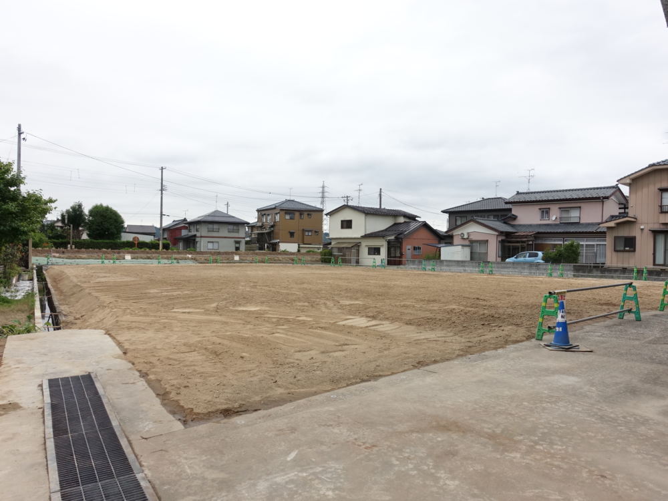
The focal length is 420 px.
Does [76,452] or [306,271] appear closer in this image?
[76,452]

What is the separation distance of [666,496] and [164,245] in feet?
186

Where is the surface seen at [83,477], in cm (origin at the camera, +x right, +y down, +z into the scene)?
(-170, 154, 288)

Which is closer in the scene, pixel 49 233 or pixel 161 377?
pixel 161 377

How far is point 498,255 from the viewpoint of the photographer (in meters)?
32.2

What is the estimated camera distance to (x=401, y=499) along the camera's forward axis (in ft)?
8.25

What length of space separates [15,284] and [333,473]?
22165 mm

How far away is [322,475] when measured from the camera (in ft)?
9.17

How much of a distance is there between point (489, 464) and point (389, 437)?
758mm

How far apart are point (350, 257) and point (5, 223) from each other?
30436 mm

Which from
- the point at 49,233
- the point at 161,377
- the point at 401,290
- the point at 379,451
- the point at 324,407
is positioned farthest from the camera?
the point at 49,233

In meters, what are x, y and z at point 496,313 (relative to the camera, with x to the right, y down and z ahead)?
(3.94, 1.53, 10.27)

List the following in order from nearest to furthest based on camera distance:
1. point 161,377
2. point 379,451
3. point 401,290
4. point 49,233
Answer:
point 379,451 → point 161,377 → point 401,290 → point 49,233

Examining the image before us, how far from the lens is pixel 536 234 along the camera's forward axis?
31.7m

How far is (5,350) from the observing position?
20.0 feet

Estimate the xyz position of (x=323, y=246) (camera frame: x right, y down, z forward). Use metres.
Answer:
(-1.41, -0.50, 57.78)

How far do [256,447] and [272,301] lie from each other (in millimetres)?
9002

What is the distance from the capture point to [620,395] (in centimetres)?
436

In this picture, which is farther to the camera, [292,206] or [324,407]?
[292,206]

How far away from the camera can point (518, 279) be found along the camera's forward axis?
69.6 ft

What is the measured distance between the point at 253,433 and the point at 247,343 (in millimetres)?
3571

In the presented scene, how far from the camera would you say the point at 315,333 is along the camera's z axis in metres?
7.80

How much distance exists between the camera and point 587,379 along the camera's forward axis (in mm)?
4891
